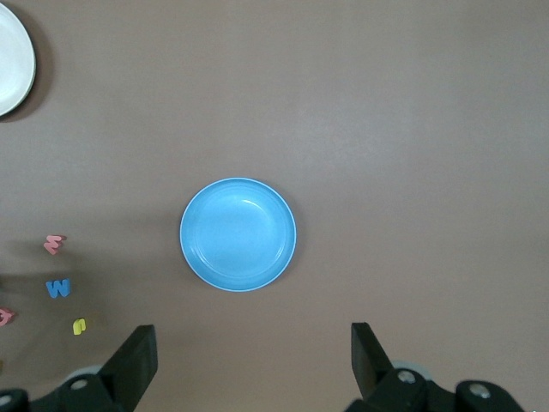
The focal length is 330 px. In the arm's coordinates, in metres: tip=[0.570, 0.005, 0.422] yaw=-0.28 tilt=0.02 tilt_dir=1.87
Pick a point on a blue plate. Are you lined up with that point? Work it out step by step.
Blue plate: at (239, 234)
Going straight down, the gripper lands at: (271, 218)
Offset right in the image ≈ -0.055 m
Offset up in the image ≈ -0.028 m
Image right, in the arm's axes = (cos(yaw), sin(yaw)) = (cos(-0.28), sin(-0.28)) = (0.961, -0.276)
Image up, in the arm's axes = (-sin(yaw), cos(yaw)) = (0.276, 0.961)
Move = offset right * image right + offset up * image up = -0.055 * (0.961, -0.276) + (-0.028) * (0.276, 0.961) = (-0.061, -0.012) m
New position = tip + move = (0.570, 0.005) + (-0.061, -0.012) = (0.509, -0.007) m
Distance to move = sqrt((-0.061)^2 + (-0.012)^2) = 0.062 m
Lined up (within 0.02 m)? 0.062 >= 0.02, so no
